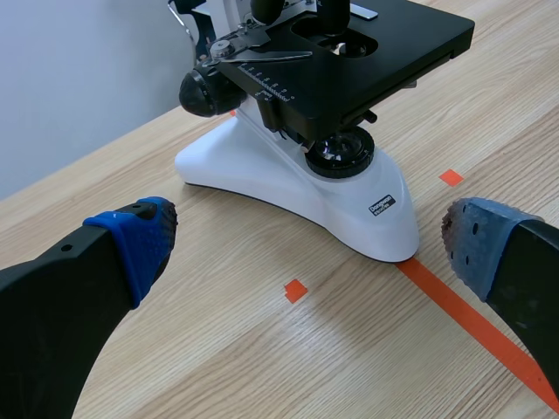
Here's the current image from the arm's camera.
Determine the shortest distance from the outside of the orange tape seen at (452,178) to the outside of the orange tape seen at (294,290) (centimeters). 20
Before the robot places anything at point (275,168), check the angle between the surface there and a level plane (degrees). 28
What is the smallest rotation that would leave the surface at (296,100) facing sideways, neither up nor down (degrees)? 87
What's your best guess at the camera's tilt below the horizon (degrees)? 50
